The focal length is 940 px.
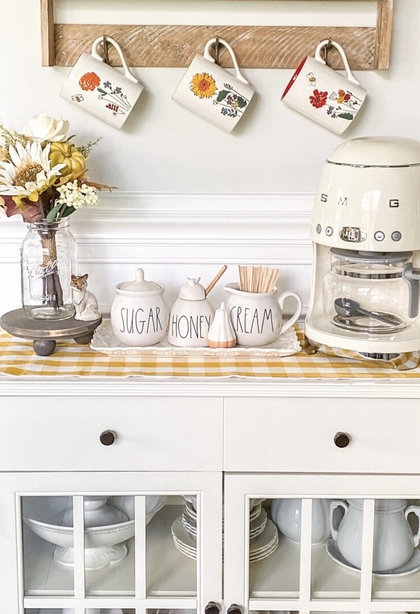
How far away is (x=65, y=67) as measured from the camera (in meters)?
1.80

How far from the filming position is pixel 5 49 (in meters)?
1.80

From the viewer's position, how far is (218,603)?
160cm

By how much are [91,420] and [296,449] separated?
337mm

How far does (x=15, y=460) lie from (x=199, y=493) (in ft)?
1.01

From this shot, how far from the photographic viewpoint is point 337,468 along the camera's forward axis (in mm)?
1548

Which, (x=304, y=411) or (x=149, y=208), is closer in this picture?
(x=304, y=411)

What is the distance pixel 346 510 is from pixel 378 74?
0.83 metres

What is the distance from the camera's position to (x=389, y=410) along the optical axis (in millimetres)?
1523

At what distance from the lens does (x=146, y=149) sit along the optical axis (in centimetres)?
185

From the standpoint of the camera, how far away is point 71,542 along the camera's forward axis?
5.25 ft

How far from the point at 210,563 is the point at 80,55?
0.96m

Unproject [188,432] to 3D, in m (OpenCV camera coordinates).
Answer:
(-0.03, 0.20, 1.54)

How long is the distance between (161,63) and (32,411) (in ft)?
2.35

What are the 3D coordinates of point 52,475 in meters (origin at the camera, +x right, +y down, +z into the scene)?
(-0.26, 0.27, 1.56)

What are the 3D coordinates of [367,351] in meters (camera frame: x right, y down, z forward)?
(0.26, 0.07, 1.57)

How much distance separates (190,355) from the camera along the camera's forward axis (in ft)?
5.37

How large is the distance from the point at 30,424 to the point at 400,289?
2.22 ft

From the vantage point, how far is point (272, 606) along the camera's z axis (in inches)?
63.0

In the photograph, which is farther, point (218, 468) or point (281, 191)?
point (281, 191)

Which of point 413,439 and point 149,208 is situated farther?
point 149,208
